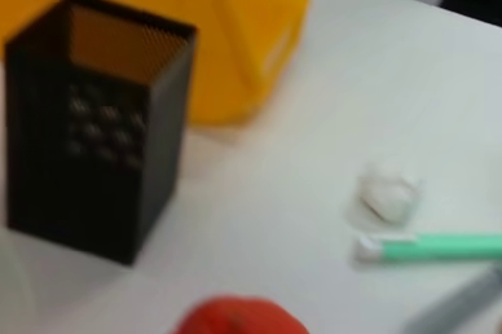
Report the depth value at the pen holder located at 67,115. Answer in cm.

~36.6 cm

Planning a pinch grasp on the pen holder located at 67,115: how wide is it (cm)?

~9.0 cm

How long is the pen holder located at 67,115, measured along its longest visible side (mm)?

~127 mm

